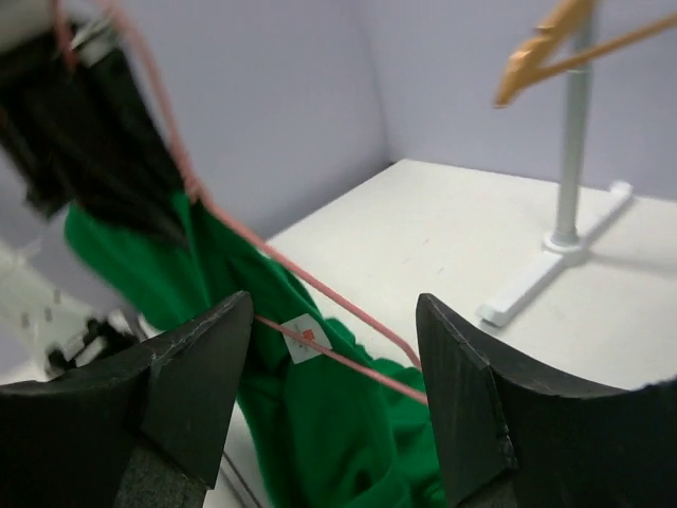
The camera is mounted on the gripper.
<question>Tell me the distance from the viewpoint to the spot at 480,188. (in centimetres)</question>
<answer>Roughly 80.2 centimetres</answer>
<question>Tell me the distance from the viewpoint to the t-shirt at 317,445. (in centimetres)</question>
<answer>Roughly 27.1 centimetres</answer>
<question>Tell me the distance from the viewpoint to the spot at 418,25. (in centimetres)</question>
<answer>Roughly 81.0 centimetres</answer>
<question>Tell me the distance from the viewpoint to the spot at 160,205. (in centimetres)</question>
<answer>Roughly 23.2 centimetres</answer>
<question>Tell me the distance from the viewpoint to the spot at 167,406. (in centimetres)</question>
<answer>Roughly 8.2 centimetres</answer>
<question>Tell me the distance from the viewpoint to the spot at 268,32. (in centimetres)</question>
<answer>Roughly 77.1 centimetres</answer>
